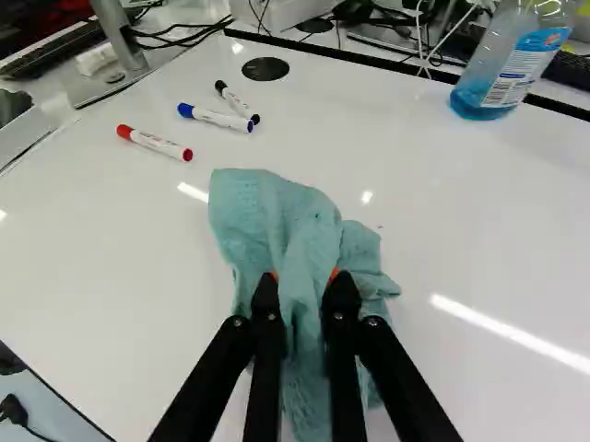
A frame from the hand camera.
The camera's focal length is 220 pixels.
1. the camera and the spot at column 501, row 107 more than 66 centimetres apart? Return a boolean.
false
